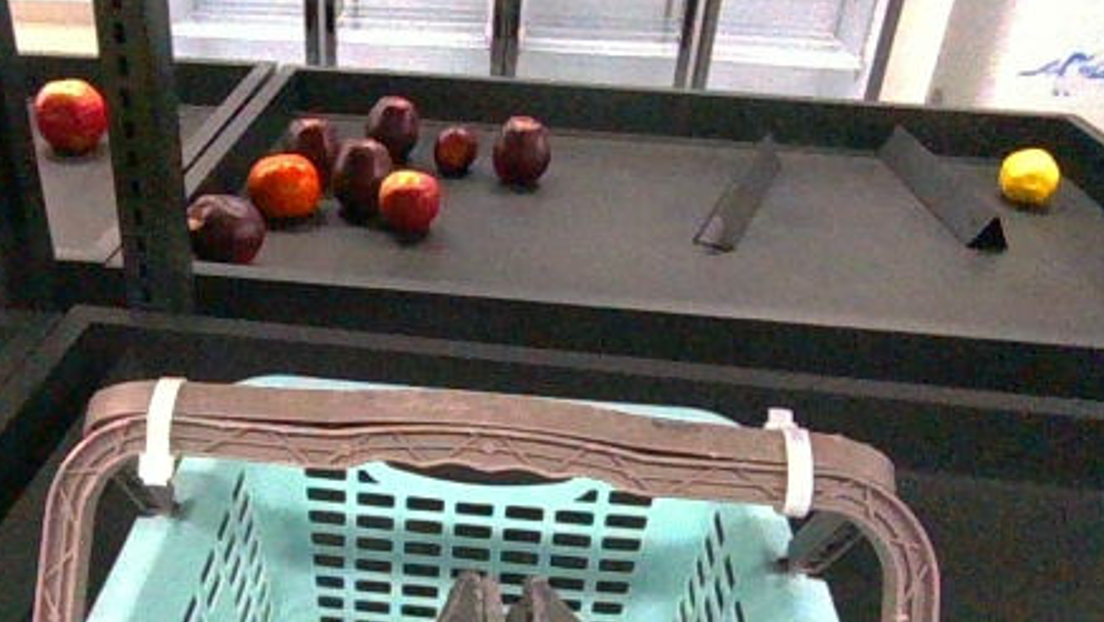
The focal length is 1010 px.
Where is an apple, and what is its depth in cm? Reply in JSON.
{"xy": [413, 195], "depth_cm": 118.0}
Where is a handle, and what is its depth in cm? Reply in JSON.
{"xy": [648, 456], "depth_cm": 31.4}
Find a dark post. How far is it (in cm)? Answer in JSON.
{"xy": [137, 64], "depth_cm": 75.5}
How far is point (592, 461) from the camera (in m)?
0.32
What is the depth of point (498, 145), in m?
1.33
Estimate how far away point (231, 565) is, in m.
0.50
